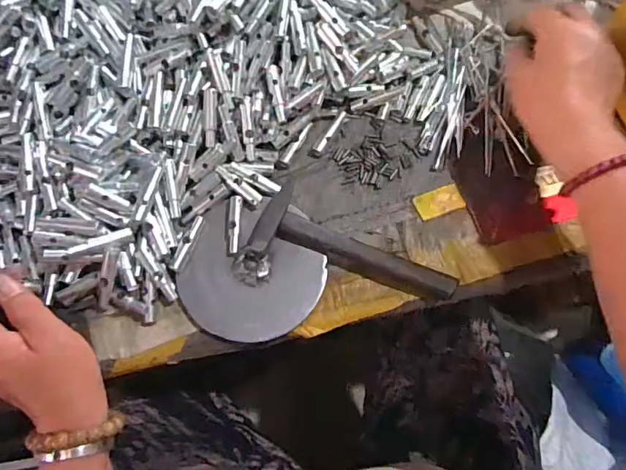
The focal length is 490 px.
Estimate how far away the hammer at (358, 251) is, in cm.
41.9
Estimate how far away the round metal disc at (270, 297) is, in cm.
42.0
